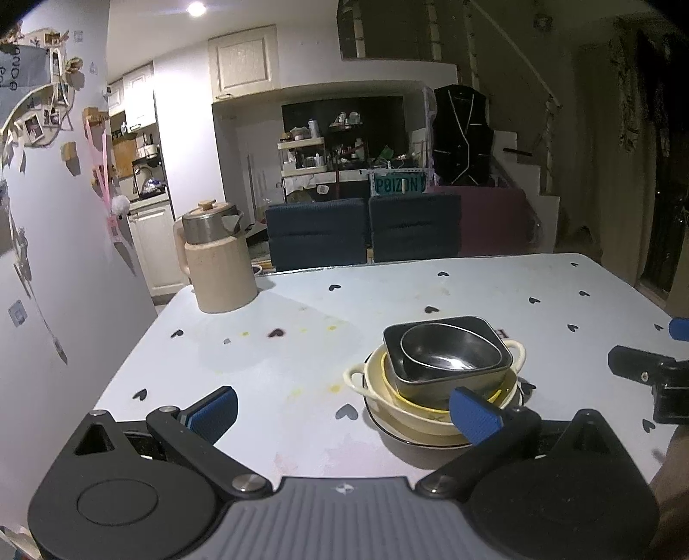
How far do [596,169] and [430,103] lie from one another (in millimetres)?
1876

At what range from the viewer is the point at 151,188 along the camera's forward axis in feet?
6.673

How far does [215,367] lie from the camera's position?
50.1 centimetres

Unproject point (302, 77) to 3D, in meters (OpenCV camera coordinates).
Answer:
(-0.275, -1.531, 1.656)

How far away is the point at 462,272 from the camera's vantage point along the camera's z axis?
2.422 feet

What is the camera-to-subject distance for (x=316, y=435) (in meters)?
0.374

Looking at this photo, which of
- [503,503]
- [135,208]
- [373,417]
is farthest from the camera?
[135,208]

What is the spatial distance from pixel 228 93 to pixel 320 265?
152.0cm

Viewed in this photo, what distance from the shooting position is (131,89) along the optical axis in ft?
5.116

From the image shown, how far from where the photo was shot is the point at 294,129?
2017mm

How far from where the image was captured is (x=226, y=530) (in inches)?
1.69

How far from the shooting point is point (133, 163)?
1902 mm

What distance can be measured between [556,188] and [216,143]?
2.739m

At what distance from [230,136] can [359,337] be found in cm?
228.7

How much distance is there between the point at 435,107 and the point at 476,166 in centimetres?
51.1

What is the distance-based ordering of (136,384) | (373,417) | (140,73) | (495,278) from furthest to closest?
(140,73) → (495,278) → (136,384) → (373,417)

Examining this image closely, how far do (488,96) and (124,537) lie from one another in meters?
2.587

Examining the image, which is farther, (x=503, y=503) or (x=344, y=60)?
(x=344, y=60)

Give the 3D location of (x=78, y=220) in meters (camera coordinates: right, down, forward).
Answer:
(-0.877, -0.306, 0.749)

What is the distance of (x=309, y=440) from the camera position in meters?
0.368

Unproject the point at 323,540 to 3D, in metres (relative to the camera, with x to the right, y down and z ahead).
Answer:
(-0.004, 0.037, 0.043)

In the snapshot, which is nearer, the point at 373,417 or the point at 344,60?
the point at 373,417
